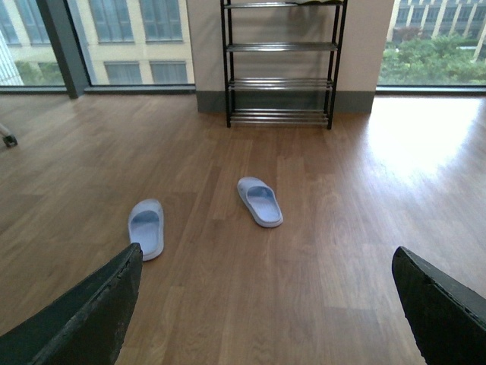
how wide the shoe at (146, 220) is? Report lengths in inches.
about 3.8 in
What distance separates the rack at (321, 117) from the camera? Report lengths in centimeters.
about 162.4 cm
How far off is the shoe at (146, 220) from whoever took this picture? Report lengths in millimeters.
about 870 mm
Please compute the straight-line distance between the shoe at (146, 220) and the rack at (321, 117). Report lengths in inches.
about 44.5 in
